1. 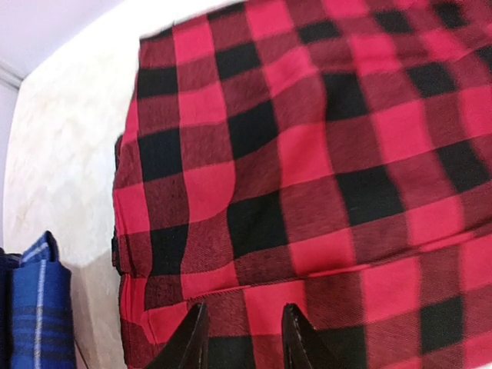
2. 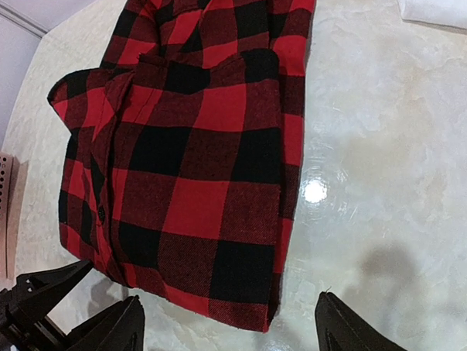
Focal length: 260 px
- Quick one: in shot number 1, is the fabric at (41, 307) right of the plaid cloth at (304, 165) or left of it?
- left
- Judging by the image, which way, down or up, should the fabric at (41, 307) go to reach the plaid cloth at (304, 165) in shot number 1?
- up
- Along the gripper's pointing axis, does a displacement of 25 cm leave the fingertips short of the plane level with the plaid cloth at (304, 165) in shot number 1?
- no
